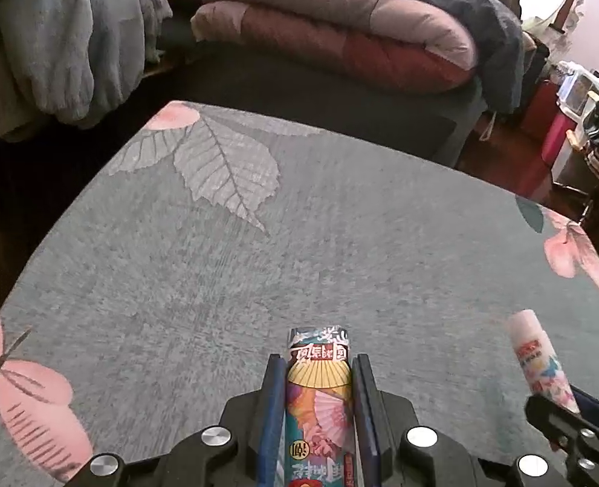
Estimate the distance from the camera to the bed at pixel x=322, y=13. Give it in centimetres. around 55.1 cm
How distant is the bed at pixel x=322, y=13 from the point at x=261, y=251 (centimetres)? around 50.6 cm
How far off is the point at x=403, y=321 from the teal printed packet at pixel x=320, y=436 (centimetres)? around 14.9 cm
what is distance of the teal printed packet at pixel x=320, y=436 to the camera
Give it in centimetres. around 9.7 cm
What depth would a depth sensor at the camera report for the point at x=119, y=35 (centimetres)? around 48.9 cm
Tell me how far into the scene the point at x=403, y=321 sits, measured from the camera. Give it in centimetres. around 23.3 cm
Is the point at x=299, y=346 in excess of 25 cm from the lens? no
